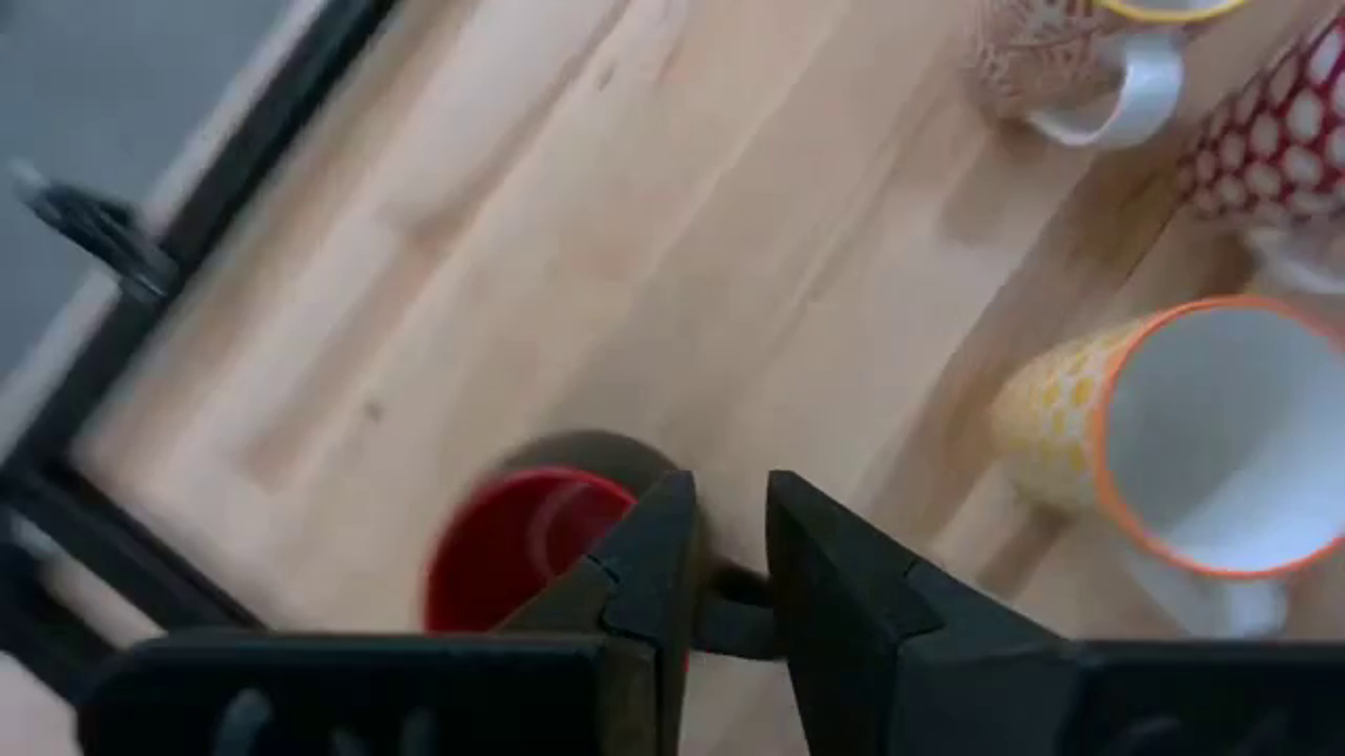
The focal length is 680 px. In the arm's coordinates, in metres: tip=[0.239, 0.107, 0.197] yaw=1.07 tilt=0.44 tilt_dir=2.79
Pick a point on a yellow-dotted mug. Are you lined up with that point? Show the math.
Yellow-dotted mug: at (1169, 421)
Spot straight below the gripper: (733, 464)
Gap right in the image ≈ 0.183 m
Gap up in the image ≈ 0.018 m
Image right, in the arm's axes = (cos(yaw), sin(yaw)) = (cos(1.07), sin(1.07)) = (0.480, 0.877)
Image up, in the arm's axes = (-sin(yaw), cos(yaw)) = (-0.877, 0.480)
Move = gap right * image right + gap up * image up = 0.183 * (0.480, 0.877) + 0.018 * (-0.877, 0.480) = (0.072, 0.169) m
Goal = tip + move = (0.239, 0.107) + (0.072, 0.169) = (0.311, 0.276) m
Distance to move = sqrt(0.072^2 + 0.169^2) = 0.184 m
Lined up (within 0.02 m)? 0.184 >= 0.02, so no
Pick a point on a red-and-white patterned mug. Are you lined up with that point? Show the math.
Red-and-white patterned mug: at (1264, 156)
Spot straight below the gripper: (733, 464)
Gap right in the image ≈ 0.201 m
Gap up in the image ≈ 0.117 m
Image right, in the arm's axes = (cos(yaw), sin(yaw)) = (cos(1.07), sin(1.07)) = (0.480, 0.877)
Image up, in the arm's axes = (-sin(yaw), cos(yaw)) = (-0.877, 0.480)
Move = gap right * image right + gap up * image up = 0.201 * (0.480, 0.877) + 0.117 * (-0.877, 0.480) = (-0.006, 0.232) m
Goal = tip + move = (0.239, 0.107) + (-0.006, 0.232) = (0.233, 0.339) m
Distance to move = sqrt((-0.006)^2 + 0.232^2) = 0.232 m
Lined up (within 0.02 m)? 0.232 >= 0.02, so no
